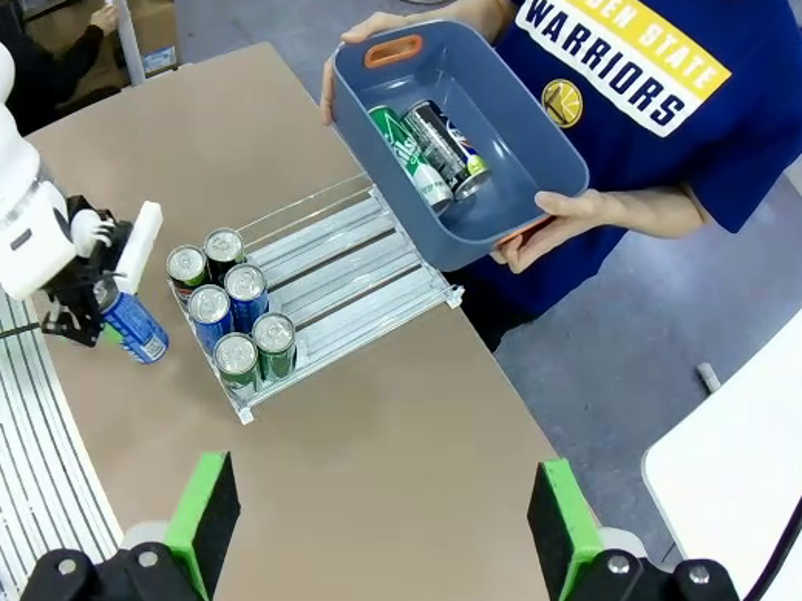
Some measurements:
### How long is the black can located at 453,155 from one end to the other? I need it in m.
approx. 0.118 m

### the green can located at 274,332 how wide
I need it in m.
approx. 0.046 m

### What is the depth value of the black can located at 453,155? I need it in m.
approx. 0.589 m

